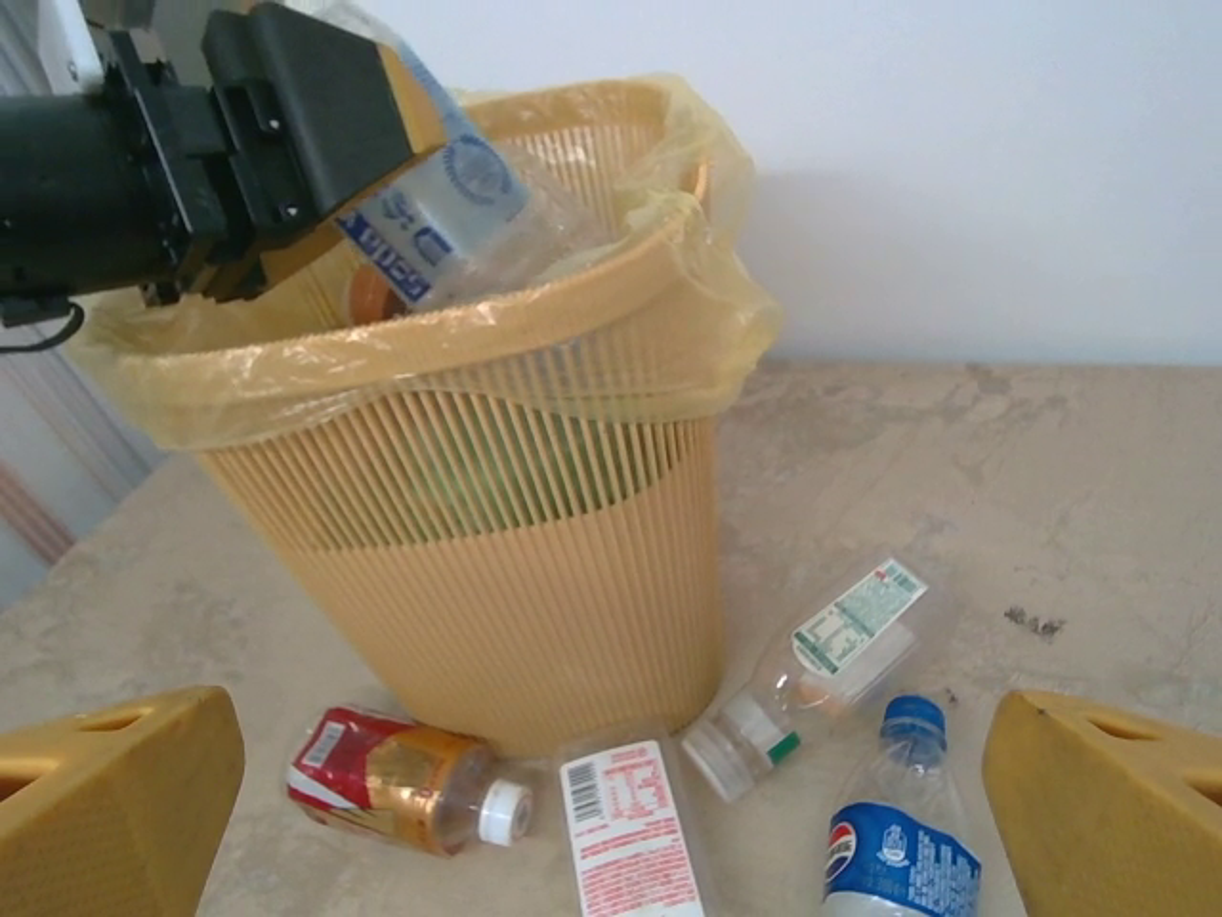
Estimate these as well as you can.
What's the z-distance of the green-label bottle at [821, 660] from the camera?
38.7 cm

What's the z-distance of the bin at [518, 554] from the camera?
30.6 cm

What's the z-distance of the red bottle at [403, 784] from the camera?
38.1 cm

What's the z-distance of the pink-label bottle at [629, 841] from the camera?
34.8 cm

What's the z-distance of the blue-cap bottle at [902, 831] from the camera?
32.9 cm

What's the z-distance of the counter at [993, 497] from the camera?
52.3 cm

